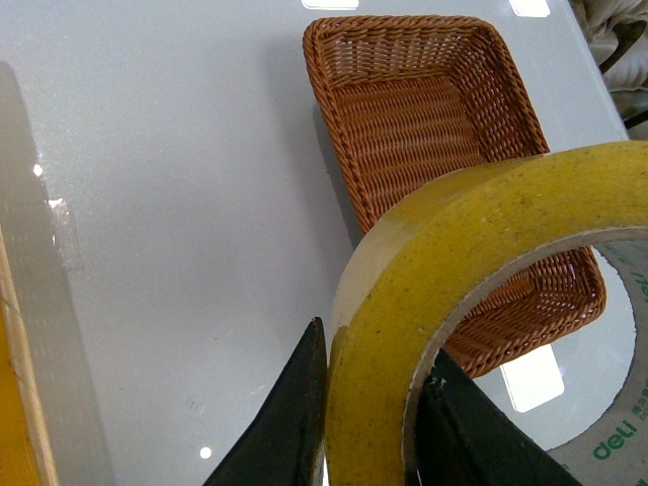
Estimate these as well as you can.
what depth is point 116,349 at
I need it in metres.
~0.303 metres
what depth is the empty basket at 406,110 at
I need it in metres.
~0.443 metres
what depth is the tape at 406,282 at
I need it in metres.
~0.073 metres
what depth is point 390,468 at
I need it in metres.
~0.076 metres
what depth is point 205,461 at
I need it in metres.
~0.301 metres
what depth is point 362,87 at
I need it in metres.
~0.433 metres
